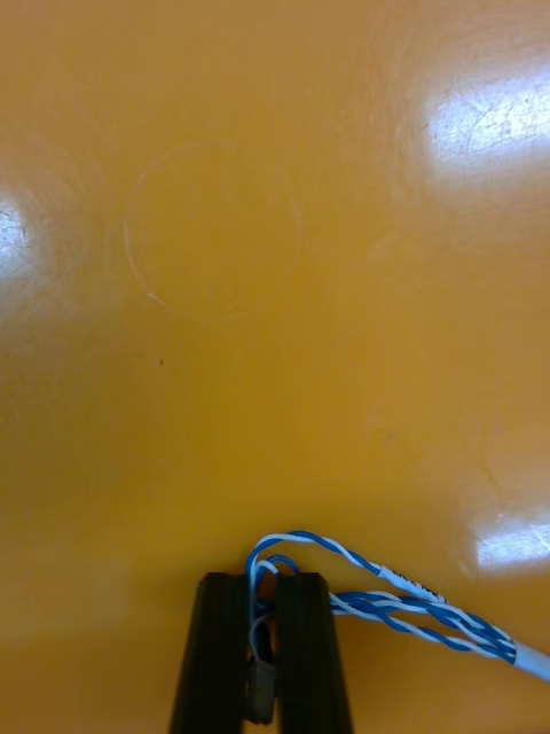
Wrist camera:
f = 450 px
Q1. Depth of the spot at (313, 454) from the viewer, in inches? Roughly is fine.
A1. Maybe 4 inches.

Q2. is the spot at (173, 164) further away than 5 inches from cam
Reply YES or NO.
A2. NO

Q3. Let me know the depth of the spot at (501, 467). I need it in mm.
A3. Maybe 94 millimetres.

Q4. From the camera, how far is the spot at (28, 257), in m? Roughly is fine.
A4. I'd estimate 0.09 metres.

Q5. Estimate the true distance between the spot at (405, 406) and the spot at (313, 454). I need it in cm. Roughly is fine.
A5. Approximately 2 centimetres.

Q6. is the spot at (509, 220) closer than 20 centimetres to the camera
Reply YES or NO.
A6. YES

